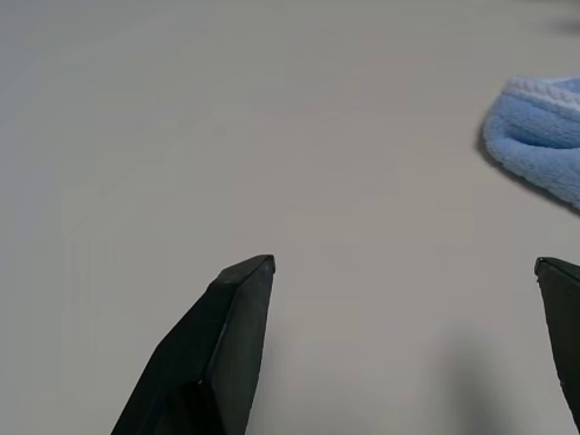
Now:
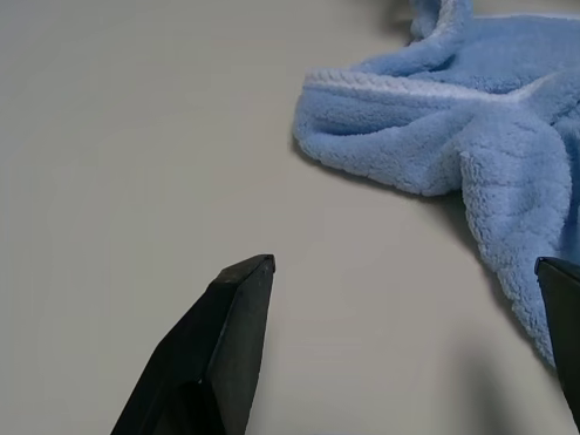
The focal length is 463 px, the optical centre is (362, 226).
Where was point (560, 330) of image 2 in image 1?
on the gripper
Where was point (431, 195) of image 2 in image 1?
out of view
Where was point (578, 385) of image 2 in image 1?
on the gripper
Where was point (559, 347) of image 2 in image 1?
on the gripper
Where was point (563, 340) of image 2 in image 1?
on the gripper
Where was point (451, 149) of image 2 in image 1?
out of view
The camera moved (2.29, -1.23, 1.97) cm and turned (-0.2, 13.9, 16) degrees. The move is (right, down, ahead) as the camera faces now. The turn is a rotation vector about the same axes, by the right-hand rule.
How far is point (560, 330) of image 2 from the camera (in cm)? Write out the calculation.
Match in image 1: it moves with the camera, so can't triangulate
Depth: about 10.3 cm
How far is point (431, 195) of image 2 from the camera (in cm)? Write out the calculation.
Match in image 1: out of view, so can't triangulate
Depth: about 20.2 cm
